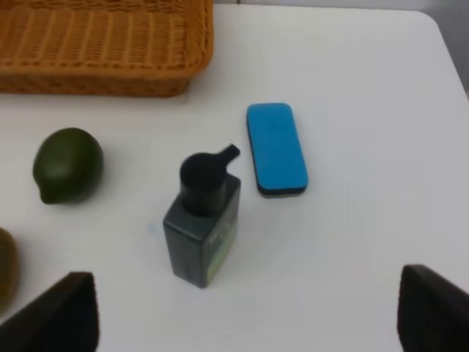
After a top-bottom mirror of this image, would the brown kiwi seen at 10,263 sit in the right or left half? Left
If the green fruit seen at 67,170 were reflected across the gripper in the camera view, which side of the gripper would it end up on, right or left? Right
Suppose another picture is butted against this photo's left edge. Is the green fruit seen at 67,170 nearer that shared border than the opposite edge? Yes
Does the brown kiwi seen at 10,263 lie within pixel columns 0 to width / 2? Yes
